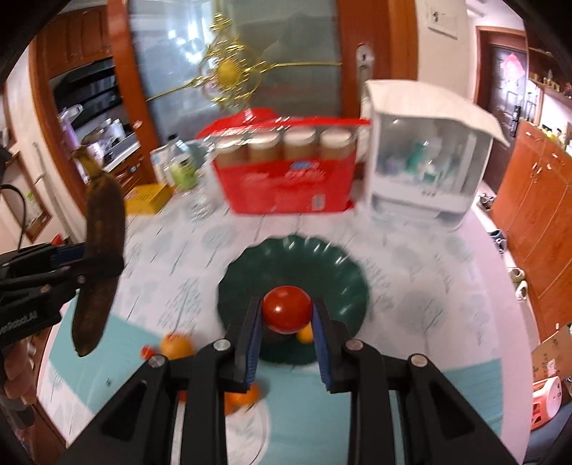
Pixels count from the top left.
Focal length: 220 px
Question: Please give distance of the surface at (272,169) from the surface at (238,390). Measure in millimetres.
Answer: 391 millimetres

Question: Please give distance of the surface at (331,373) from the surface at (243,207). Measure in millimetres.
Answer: 465 millimetres

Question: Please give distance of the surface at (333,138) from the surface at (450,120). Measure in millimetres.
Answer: 233 millimetres

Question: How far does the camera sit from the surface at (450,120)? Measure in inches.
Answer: 10.2 inches

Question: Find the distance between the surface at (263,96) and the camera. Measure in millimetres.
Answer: 489 millimetres

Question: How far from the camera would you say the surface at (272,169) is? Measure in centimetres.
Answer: 40.2 centimetres

